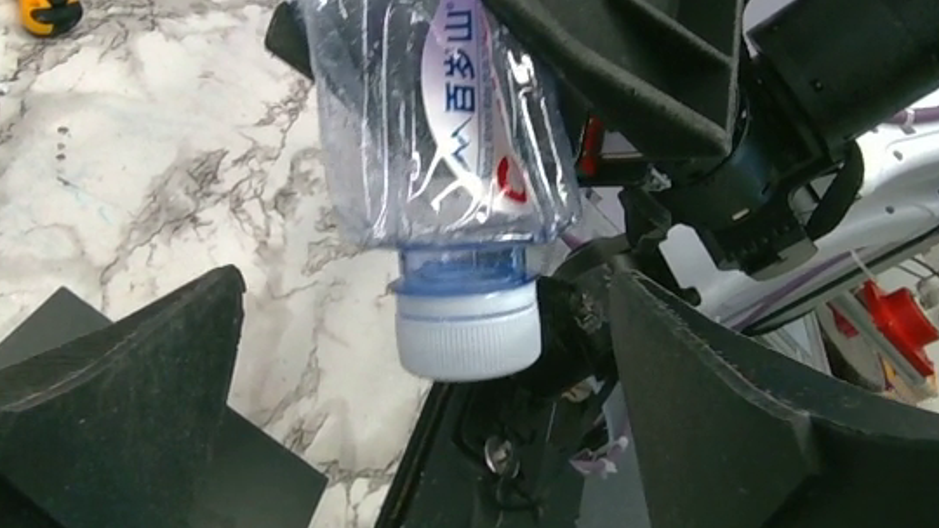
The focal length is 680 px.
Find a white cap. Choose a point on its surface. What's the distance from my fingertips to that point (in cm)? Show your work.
Where the fingertips would meet: pixel (425, 285), depth ~ 14.9 cm
White cap: pixel (479, 337), depth ~ 12.9 cm
Ahead = object depth - fingertip depth = 12.9 - 14.9 = -2.0 cm
Right of the fingertips ~ 1.1 cm
Down from the fingertips ~ 0.7 cm
Distance = sqrt(ahead**2 + right**2 + down**2) = sqrt((-2.0)**2 + 1.1**2 + 0.7**2) = 2.4 cm
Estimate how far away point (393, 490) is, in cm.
39.4
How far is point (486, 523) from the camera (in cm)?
42.2
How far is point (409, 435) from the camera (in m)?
0.425
